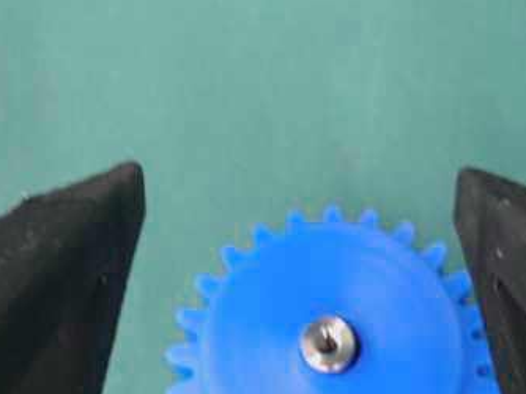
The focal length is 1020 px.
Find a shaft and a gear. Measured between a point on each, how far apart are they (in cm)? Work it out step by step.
Shaft: at (329, 344), depth: about 22.3 cm
Gear: at (277, 391), depth: about 22.2 cm
Difference in the image plane: about 1.5 cm
Depth difference = 22.3 - 22.2 = 0.1 cm
Straight-line distance = sqrt(difference in the image plane^2 + depth difference^2) = sqrt(1.5^2 + 0.1^2) = 1.5 cm
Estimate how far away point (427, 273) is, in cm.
23.3
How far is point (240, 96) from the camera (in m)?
0.305
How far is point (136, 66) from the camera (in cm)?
31.2
